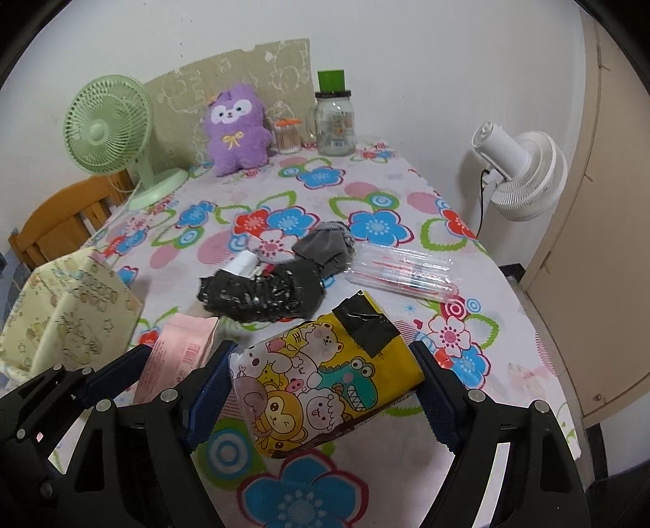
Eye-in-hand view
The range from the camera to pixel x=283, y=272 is 21.0 cm.
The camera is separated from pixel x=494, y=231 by 87.1 cm.
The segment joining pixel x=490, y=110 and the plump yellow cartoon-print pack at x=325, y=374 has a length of 85.0 cm.
